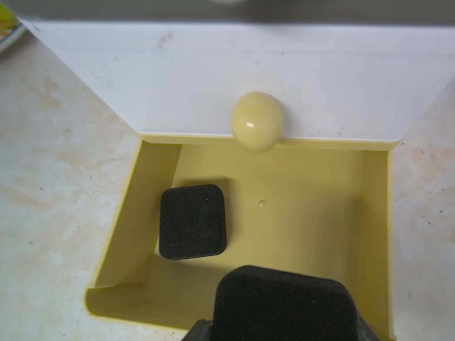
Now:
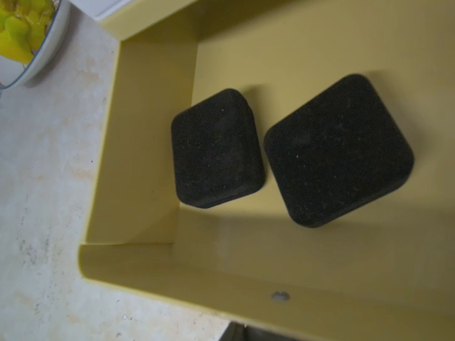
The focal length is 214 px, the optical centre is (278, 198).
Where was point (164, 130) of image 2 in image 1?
[153, 197]
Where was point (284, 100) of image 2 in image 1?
[247, 196]
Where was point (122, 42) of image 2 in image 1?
[145, 142]
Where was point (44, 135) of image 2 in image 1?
out of view
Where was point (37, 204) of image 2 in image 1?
out of view
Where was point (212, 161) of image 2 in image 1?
[194, 233]
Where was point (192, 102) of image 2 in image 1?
[175, 173]
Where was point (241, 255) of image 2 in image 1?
[202, 299]
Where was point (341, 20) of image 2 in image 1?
[287, 159]
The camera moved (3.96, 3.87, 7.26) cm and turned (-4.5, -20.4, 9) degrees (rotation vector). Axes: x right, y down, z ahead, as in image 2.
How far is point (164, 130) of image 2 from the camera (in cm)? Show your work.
Same point in image 1: (153, 197)
Lens distortion: small
With the camera's turn undone = (153, 197) rotated by (4.5, 20.4, -9) degrees = (240, 193)
Parallax in x = 240 − 164 = 76 px
Pixels from centre = 240 − 278 = -38 px
Depth = (focal length × move right − pixels from centre × move ahead) ÷ parallax = (214 × 3.96 − (-38) × 7.26) ÷ 76 = (847.44 − (-275.88)) ÷ 76 = 1123.32 ÷ 76 = 14.8 cm
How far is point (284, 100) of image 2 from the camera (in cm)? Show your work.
Same point in image 1: (247, 196)
Lens distortion: small, but non-square pixels can throw off triangulation
Estimated depth ≈ 13.7 cm
